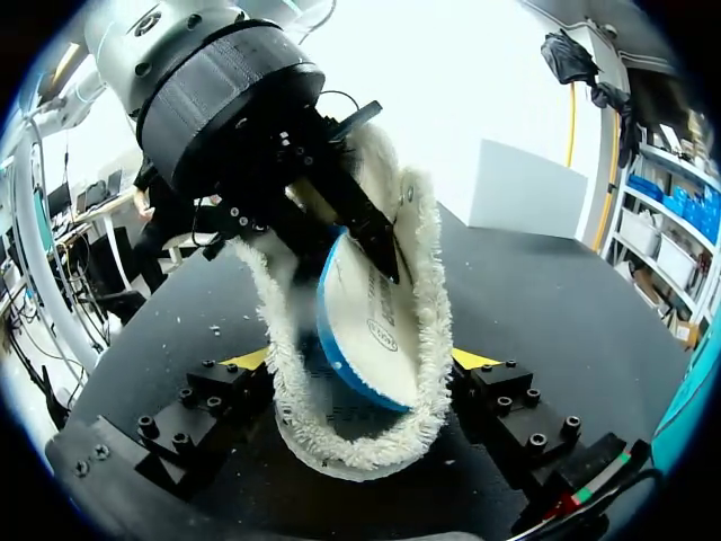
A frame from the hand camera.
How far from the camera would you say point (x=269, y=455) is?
7.6 cm

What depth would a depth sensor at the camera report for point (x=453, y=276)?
21.5 cm

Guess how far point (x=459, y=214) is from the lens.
37.6 cm

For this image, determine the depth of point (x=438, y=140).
44.6 cm

